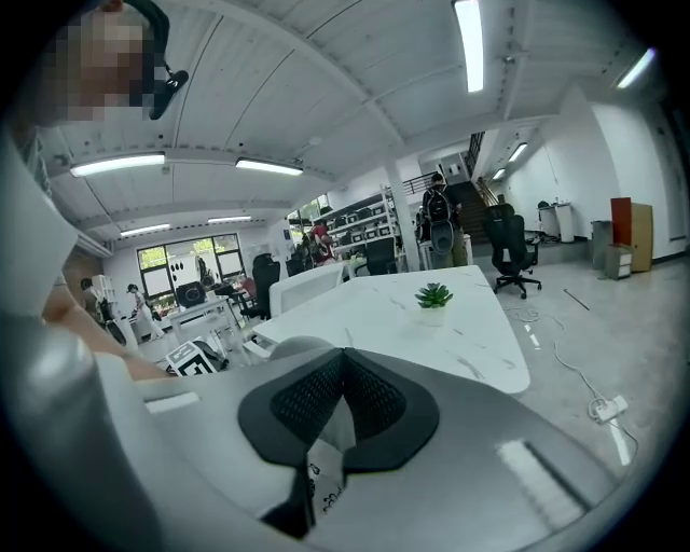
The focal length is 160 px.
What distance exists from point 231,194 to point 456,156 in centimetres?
1016.8

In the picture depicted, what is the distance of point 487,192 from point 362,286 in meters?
6.661

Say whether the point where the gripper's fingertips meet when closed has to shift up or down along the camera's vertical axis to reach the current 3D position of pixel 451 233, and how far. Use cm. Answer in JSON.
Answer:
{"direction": "up", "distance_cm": 52.2}

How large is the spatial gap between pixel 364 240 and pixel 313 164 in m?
1.992

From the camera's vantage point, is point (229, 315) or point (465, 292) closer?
point (465, 292)

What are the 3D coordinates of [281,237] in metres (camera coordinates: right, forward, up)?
(-2.404, 5.877, 1.172)

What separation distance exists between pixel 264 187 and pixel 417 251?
12.564ft

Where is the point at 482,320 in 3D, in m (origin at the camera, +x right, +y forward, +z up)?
(0.277, 0.265, -0.106)

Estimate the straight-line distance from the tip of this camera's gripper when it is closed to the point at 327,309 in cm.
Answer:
48.6

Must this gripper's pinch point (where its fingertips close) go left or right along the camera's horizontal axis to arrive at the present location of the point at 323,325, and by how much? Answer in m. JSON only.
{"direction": "left", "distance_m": 0.055}

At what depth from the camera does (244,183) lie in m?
2.995

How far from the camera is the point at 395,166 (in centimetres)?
298.8

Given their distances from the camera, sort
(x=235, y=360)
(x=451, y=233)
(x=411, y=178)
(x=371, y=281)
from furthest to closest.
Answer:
(x=411, y=178) > (x=451, y=233) > (x=235, y=360) > (x=371, y=281)

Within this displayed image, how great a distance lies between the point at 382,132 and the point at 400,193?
1.244m

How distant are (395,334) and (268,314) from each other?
204.0cm

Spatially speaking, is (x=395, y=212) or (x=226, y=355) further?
(x=395, y=212)

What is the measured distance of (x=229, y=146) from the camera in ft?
5.796

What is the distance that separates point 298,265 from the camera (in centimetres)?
383.2

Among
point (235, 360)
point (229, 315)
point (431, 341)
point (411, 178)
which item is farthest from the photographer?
point (411, 178)

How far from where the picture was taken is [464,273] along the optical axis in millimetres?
588

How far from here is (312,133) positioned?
83.69 inches

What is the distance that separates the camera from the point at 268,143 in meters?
2.073

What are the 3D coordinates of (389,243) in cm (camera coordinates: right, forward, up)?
(66.4, 239.3, 38.6)

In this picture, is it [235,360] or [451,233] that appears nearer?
[235,360]

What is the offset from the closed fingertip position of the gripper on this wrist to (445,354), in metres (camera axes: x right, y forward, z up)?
(0.168, 0.114, -0.084)

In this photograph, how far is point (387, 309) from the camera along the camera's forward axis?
459mm

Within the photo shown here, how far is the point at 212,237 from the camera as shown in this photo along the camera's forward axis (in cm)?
438.4
